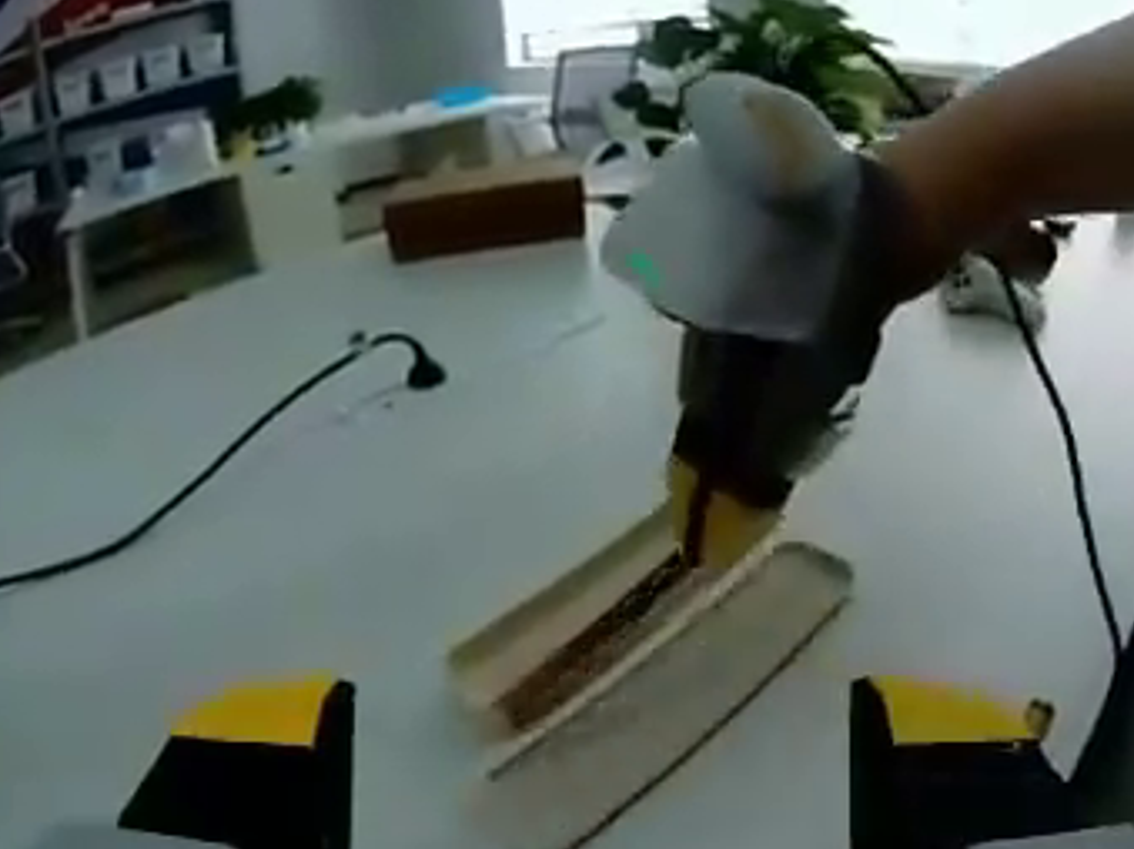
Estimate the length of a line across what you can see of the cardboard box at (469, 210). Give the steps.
Actual size ~ 29.3 cm
Endpoints: (387, 222), (582, 194)
Size in the image = sqrt((582 - 387)**2 + (222 - 194)**2) = 197 px
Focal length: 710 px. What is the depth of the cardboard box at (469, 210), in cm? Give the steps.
Distance from the camera = focal length * actual size / size in the image = 710 * 29.3 / 197 = 105.6 cm
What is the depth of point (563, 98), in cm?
325.8
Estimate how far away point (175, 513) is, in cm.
48.5
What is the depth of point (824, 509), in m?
0.450
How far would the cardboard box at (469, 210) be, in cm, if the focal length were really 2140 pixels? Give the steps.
Distance from the camera = focal length * actual size / size in the image = 2140 * 29.3 / 197 = 318.3 cm
